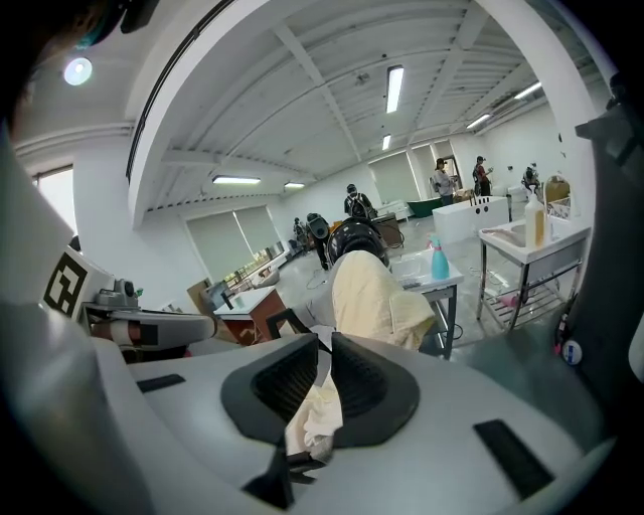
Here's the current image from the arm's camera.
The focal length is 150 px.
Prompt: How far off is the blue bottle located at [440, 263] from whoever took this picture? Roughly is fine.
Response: 2 ft

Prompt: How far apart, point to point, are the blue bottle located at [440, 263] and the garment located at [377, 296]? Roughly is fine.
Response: 2 ft

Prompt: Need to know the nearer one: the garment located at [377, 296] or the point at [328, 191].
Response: the garment located at [377, 296]

